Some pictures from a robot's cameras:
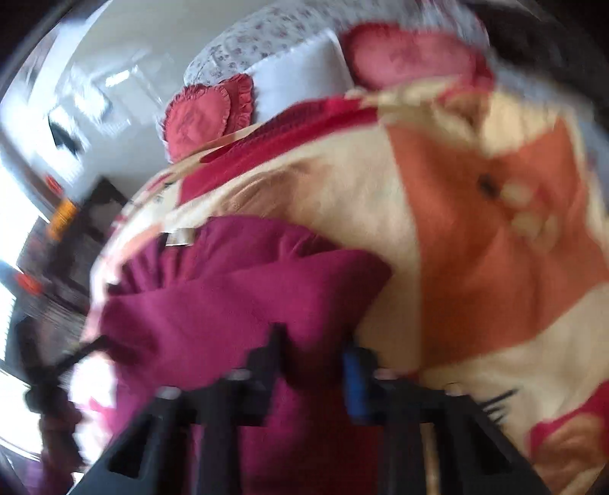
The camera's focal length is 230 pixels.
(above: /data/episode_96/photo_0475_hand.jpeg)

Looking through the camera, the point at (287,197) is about 194 mm away.
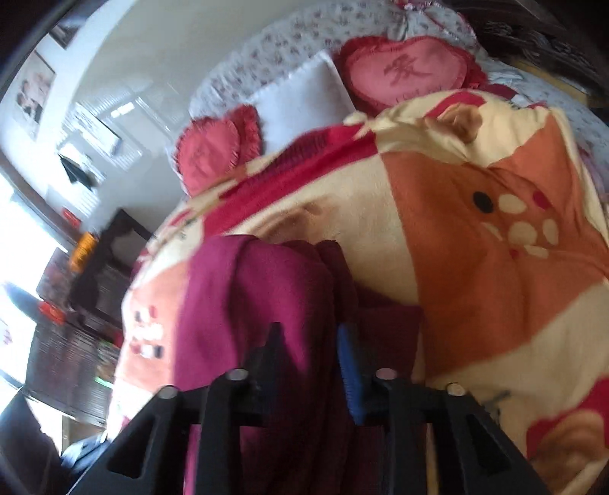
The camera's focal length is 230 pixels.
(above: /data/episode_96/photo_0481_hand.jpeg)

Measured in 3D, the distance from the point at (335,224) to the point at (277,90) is 608 mm.
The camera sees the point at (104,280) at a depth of 1763 mm.
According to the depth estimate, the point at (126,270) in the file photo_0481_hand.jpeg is 1989 mm from the camera.
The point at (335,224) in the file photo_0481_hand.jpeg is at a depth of 217 mm.
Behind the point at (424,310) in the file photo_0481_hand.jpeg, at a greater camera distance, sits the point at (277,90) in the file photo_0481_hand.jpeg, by 391 mm.
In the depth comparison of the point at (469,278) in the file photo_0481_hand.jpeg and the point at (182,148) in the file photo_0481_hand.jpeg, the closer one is the point at (469,278) in the file photo_0481_hand.jpeg.
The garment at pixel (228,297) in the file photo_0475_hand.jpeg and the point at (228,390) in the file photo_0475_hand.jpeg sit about 101 mm from each other.
